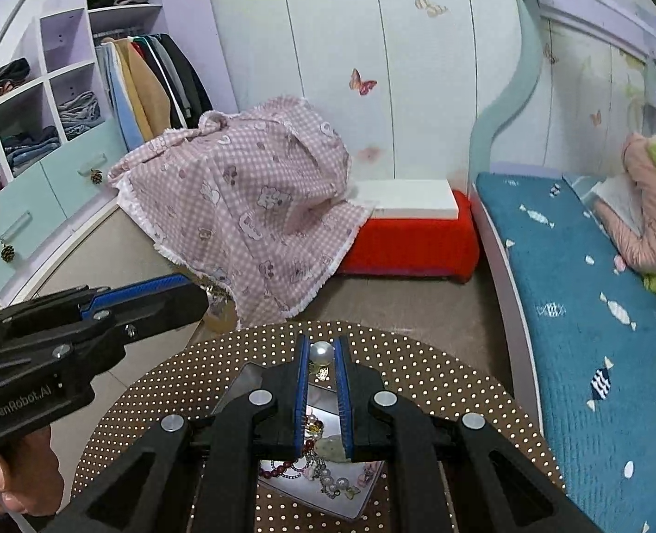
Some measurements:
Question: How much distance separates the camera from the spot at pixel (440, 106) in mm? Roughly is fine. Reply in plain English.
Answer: Along the camera's viewing axis, the spot at pixel (440, 106) is 1064 mm out.

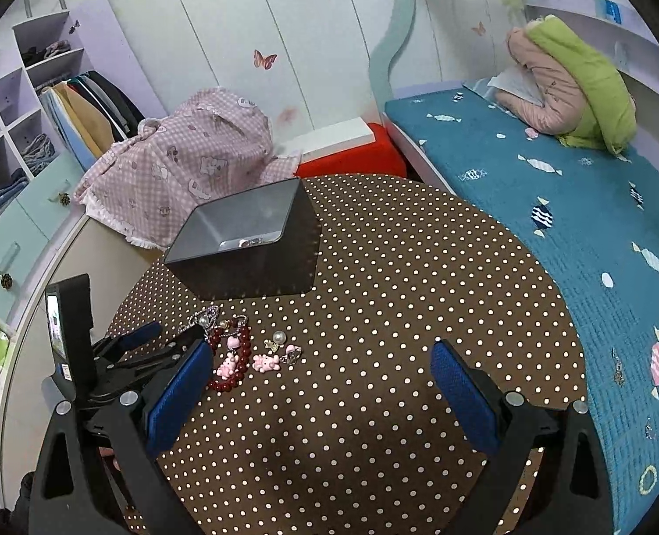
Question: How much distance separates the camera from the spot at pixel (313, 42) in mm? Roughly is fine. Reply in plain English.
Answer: Along the camera's viewing axis, the spot at pixel (313, 42) is 1005 mm out.

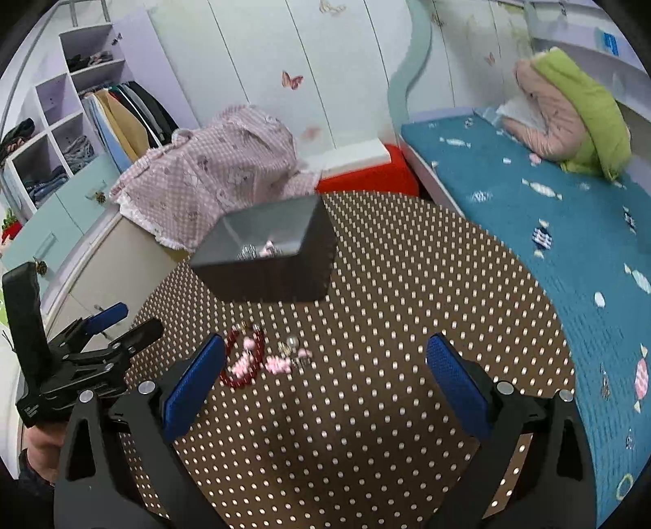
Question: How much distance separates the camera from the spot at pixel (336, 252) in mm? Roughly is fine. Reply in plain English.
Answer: Along the camera's viewing axis, the spot at pixel (336, 252) is 292 mm out.

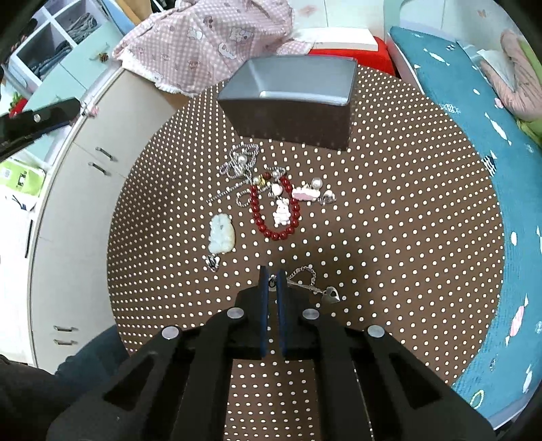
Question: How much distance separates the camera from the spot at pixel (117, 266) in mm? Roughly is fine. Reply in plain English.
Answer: Along the camera's viewing axis, the spot at pixel (117, 266) is 250 mm out.

